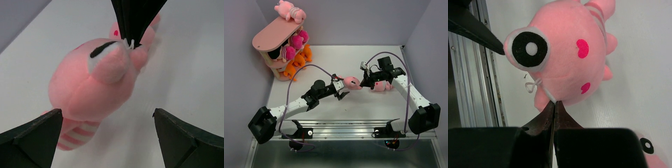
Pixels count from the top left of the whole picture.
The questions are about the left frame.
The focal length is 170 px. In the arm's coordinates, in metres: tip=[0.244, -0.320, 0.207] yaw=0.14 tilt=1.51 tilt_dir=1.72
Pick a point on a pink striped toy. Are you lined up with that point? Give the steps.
Pink striped toy: at (92, 79)
Where the gripper would land if lowered vertically: (135, 162)
Error right in the image ~ -0.010 m
Error up in the image ~ 0.023 m
Image right, in the arm's axes = (cos(yaw), sin(yaw)) = (cos(0.14), sin(0.14)) = (0.990, 0.140)
Image up, in the arm's axes = (-sin(yaw), cos(yaw)) = (-0.140, 0.990)
Move = error right * image right + error up * image up = -0.010 * (0.990, 0.140) + 0.023 * (-0.140, 0.990) = (-0.013, 0.021) m
Target = tip + move = (0.244, -0.320) + (-0.013, 0.021) = (0.231, -0.299) m
Distance to move = sqrt((-0.013)**2 + 0.021**2) = 0.025 m
Lined up (within 0.02 m)? 0.025 >= 0.02, so no
